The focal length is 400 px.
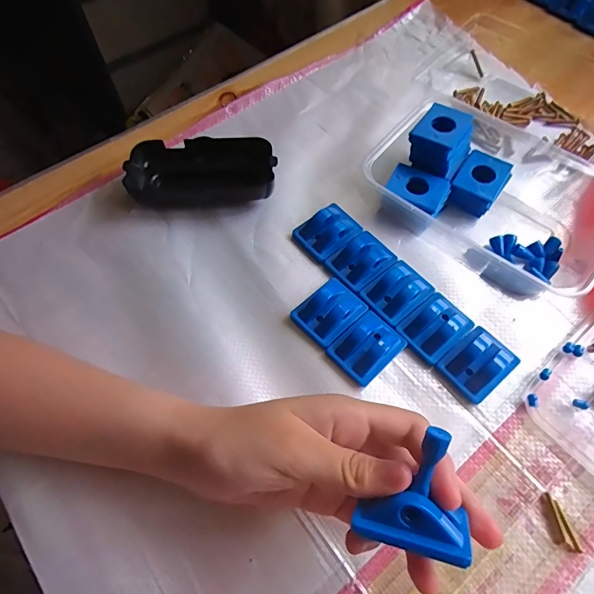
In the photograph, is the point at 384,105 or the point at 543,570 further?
the point at 384,105

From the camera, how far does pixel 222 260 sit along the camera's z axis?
0.961 ft

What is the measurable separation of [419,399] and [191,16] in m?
1.20

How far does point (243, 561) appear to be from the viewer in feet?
0.65

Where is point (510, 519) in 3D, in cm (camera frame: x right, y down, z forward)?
(11.6, 12.2, 21.3)

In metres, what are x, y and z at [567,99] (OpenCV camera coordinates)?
(0.251, -0.183, 0.387)

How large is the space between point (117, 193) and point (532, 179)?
33.9cm

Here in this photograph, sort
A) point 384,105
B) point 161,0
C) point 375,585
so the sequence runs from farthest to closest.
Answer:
1. point 161,0
2. point 384,105
3. point 375,585

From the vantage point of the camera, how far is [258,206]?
31.7 cm

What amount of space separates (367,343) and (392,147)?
0.518 feet

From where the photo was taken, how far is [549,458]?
9.05 inches

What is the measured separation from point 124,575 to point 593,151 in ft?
1.50

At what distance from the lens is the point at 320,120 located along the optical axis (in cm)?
37.0

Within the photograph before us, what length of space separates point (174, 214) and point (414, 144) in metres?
0.19

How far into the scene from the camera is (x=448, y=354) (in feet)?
0.83

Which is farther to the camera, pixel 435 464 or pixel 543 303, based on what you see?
pixel 543 303

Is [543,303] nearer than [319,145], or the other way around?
[543,303]

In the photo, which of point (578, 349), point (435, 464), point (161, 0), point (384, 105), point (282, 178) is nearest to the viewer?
point (435, 464)

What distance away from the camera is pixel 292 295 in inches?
11.01

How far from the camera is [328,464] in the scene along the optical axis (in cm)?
16.3

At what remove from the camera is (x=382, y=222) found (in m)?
0.32

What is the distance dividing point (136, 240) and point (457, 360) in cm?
24.6

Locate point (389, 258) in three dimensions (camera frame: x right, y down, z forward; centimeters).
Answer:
(6.5, -2.6, 28.6)
